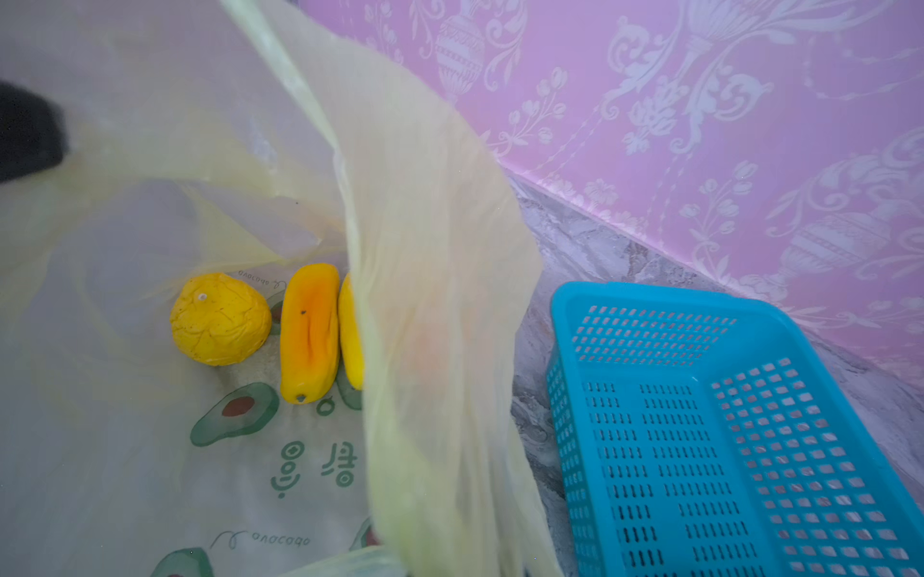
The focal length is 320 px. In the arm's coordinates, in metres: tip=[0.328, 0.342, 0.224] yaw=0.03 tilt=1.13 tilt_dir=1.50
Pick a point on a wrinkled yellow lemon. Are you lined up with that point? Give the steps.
Wrinkled yellow lemon: pixel (220, 320)
Where the gripper would land if lowered straight down: (409, 516)
Gap right in the picture ~ -0.162 m
Gap up in the picture ~ 0.117 m
Picture right, in the arm's axes = (cos(yaw), sin(yaw)) = (cos(0.03), sin(0.03)) = (1.000, 0.030)
Picture up, in the arm's axes = (-sin(yaw), cos(yaw)) = (-0.030, 1.000)
Move = gap right * picture right + gap up * picture up = -0.162 * (1.000, 0.030) + 0.117 * (-0.030, 1.000) = (-0.166, 0.112) m
Goal = tip + move = (0.328, 0.342) + (-0.166, 0.112) = (0.162, 0.454) m
Length of the move = sqrt((-0.166)**2 + 0.112**2) = 0.200 m
Lined up (within 0.02 m)? 0.200 >= 0.02, so no
